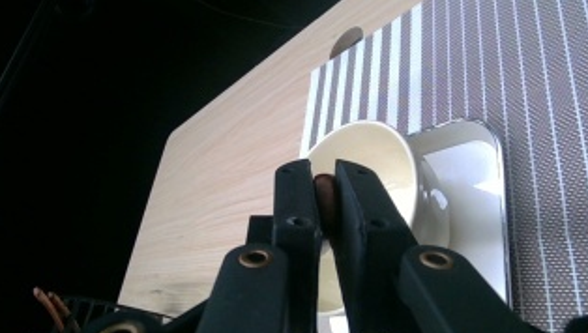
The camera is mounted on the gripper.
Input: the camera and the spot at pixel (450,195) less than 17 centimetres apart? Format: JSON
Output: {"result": false}
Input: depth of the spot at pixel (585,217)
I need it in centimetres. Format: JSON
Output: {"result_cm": 20.5}
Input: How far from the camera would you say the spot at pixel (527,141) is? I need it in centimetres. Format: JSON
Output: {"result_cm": 24.4}
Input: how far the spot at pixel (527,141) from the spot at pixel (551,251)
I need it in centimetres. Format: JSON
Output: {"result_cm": 6.7}
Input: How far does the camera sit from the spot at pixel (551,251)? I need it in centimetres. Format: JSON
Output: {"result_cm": 21.2}
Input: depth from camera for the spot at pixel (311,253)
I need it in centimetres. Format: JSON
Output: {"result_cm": 7.8}
